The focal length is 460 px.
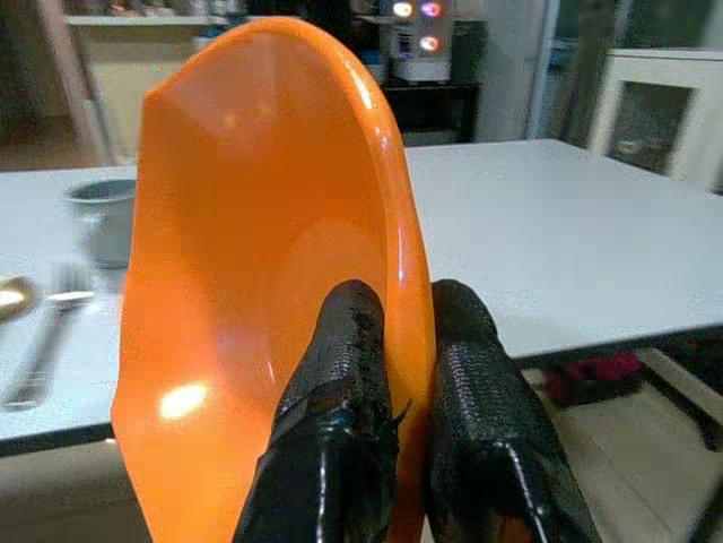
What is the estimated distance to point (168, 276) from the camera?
0.684 feet

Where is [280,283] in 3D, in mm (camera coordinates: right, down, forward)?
(-30, 6, 176)

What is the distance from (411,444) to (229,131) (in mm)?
129

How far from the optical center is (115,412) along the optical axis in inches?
8.03

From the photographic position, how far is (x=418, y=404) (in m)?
0.067

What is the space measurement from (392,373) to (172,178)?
15.9 cm

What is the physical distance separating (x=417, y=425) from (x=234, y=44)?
0.112 meters

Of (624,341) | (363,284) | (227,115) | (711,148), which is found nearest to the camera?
(363,284)

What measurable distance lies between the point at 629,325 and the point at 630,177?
0.550 metres

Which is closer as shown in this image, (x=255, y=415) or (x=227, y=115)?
(x=227, y=115)

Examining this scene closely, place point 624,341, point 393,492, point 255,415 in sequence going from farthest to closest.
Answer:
point 624,341 > point 255,415 > point 393,492

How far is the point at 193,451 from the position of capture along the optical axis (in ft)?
0.617

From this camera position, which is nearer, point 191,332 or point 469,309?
point 469,309

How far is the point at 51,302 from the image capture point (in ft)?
1.386

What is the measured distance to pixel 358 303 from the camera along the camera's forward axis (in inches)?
3.10

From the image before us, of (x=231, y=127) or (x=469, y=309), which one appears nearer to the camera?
(x=469, y=309)

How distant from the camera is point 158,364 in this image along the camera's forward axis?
0.681ft

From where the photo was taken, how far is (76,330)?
1.251ft

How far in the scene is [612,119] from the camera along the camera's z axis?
1252 mm

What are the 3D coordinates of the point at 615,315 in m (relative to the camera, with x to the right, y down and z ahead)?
(0.226, 0.041, 0.400)

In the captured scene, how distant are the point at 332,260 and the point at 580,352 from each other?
0.974 ft

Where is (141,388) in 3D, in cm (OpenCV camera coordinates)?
(-9.7, 5.4, 20.6)

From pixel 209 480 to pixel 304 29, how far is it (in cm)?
16.3
